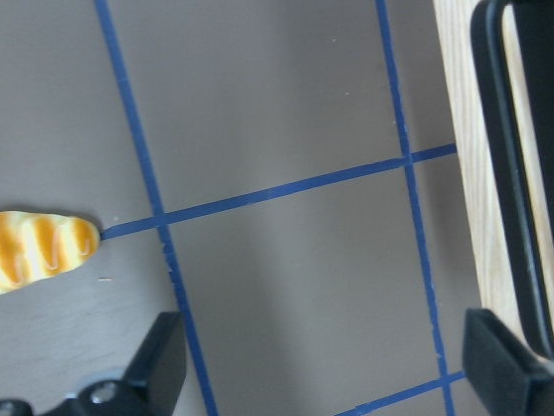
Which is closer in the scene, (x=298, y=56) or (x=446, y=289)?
(x=298, y=56)

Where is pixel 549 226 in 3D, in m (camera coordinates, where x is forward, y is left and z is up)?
(0.230, -0.137, -0.009)

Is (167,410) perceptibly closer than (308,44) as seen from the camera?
Yes

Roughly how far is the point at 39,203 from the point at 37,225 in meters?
0.028

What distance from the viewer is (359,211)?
1.459 ft

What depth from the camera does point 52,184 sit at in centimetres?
38.6

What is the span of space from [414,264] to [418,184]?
8.0 centimetres

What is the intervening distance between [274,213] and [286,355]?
0.139 metres

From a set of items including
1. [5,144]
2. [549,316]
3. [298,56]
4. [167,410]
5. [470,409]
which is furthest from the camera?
[470,409]

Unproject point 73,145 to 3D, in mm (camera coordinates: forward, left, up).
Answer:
(386, 167, 51)

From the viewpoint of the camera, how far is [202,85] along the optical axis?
1.316 feet

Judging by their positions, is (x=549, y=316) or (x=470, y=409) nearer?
(x=549, y=316)

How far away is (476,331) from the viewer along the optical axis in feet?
0.434

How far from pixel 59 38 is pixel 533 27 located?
33.8 centimetres

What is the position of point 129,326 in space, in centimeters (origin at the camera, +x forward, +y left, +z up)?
(41.4, 13.0, -10.5)

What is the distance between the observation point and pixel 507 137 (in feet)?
0.649

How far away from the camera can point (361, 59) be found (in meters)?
0.427

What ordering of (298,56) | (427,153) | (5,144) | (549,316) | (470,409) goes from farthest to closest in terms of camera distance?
(470,409)
(427,153)
(298,56)
(5,144)
(549,316)

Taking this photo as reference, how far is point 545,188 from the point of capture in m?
0.226

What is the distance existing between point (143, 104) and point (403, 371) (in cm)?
36.1

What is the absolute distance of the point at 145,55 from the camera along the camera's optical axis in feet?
1.275

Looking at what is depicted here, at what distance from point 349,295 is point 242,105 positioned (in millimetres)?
207

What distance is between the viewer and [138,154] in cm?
39.7
